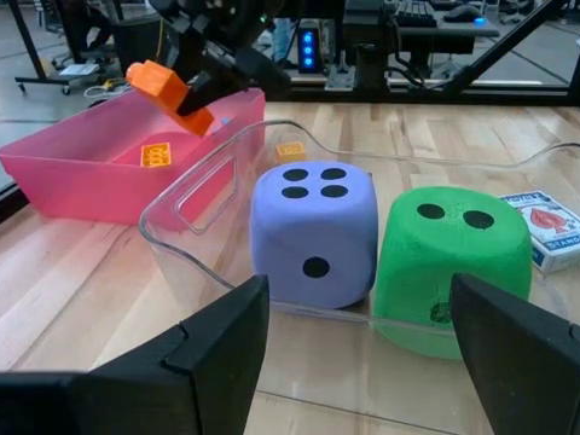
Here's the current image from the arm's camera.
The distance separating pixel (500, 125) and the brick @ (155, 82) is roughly 496 mm.
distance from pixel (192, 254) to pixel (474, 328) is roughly 282 mm
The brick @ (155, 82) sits 401 mm from the camera.
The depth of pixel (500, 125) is 583 mm.
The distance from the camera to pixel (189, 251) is 344 mm.
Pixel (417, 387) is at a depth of 218 mm.
